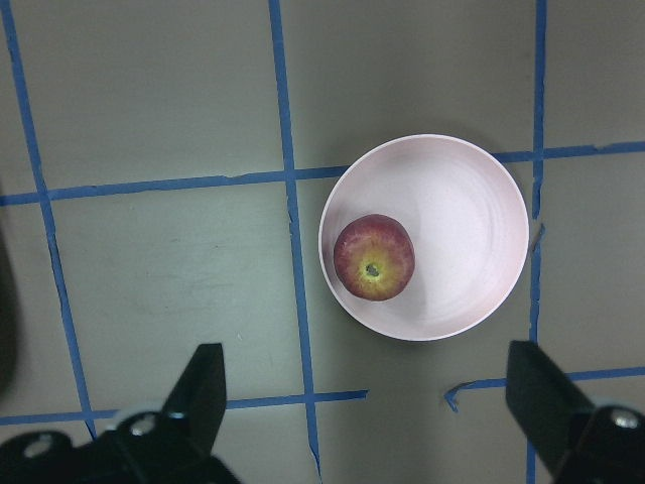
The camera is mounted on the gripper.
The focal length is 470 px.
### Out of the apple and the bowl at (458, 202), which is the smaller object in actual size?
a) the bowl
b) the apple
b

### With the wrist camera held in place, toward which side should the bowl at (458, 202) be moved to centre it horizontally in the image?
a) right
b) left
b

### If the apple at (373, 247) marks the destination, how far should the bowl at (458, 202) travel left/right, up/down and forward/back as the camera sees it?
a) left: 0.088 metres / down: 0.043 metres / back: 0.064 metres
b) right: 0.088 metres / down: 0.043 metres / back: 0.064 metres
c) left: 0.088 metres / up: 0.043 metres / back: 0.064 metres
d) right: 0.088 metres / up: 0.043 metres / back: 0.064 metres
a

